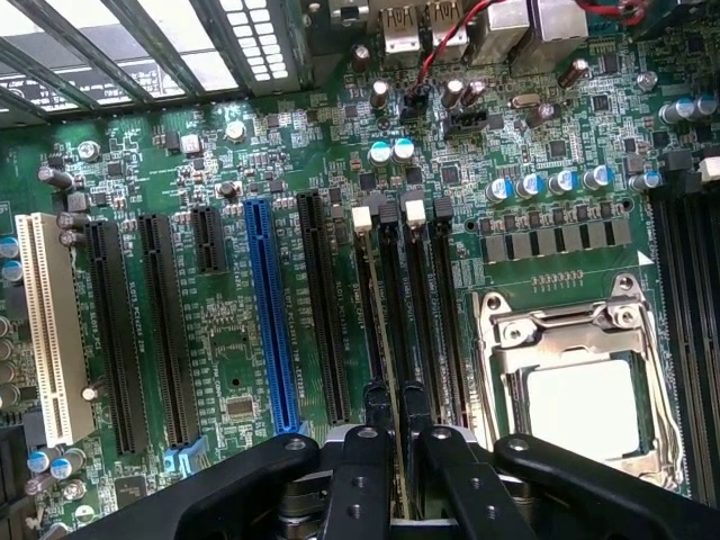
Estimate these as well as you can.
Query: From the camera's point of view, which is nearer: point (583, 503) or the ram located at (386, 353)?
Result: point (583, 503)
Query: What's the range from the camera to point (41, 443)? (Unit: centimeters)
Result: 17.0 cm
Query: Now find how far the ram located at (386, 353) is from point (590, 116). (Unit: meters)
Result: 0.129 m
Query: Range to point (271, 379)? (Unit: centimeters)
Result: 16.9 cm
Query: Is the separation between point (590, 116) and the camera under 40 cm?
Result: yes
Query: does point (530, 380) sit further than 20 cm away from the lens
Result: no
